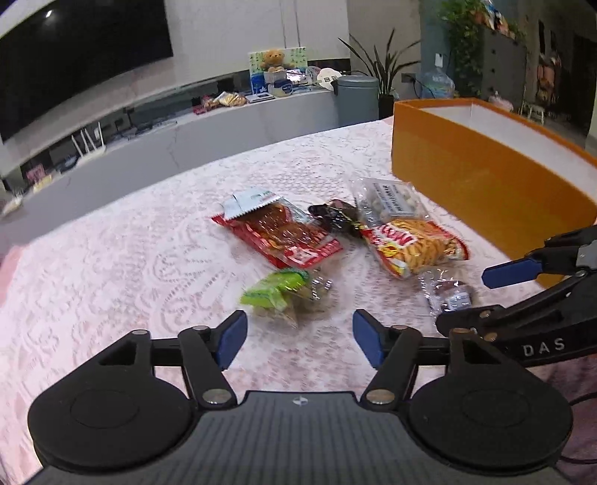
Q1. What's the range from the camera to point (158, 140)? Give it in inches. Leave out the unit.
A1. 47.7

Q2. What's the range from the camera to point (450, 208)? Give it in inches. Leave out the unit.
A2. 12.3

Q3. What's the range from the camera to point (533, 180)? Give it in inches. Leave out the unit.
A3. 7.4

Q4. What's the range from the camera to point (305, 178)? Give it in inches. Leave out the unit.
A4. 16.1

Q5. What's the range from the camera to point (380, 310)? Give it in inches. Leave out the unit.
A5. 8.9

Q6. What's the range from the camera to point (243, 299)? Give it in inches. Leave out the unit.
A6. 8.4

